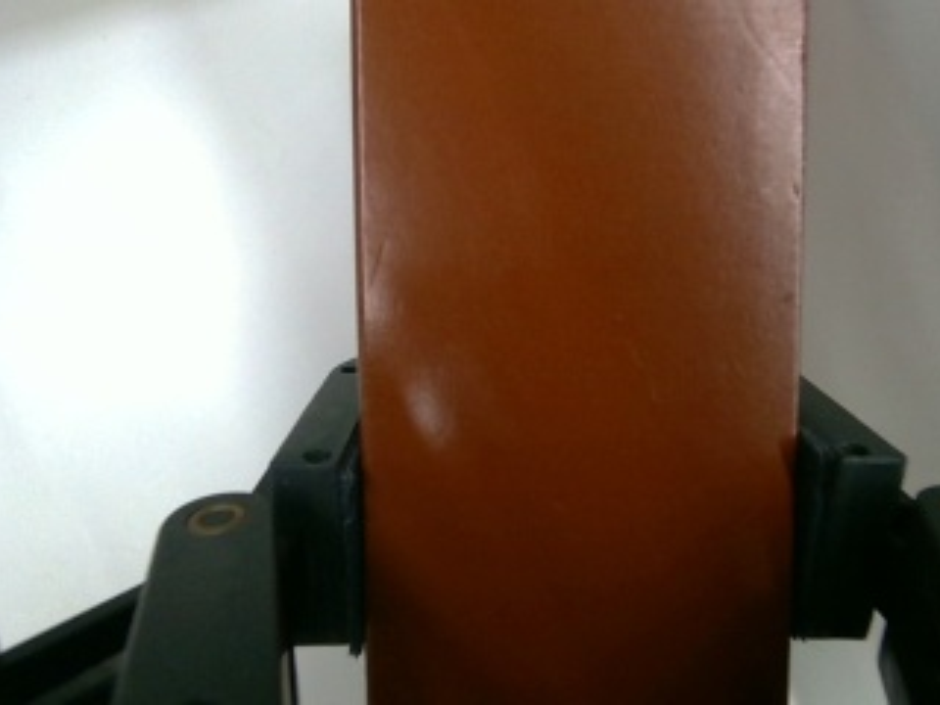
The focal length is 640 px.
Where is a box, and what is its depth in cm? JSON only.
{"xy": [580, 339], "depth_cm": 6.9}
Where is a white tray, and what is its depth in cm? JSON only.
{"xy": [69, 265], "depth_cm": 13.2}
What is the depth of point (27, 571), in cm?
12.5
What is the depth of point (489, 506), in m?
0.07
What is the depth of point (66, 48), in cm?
13.5
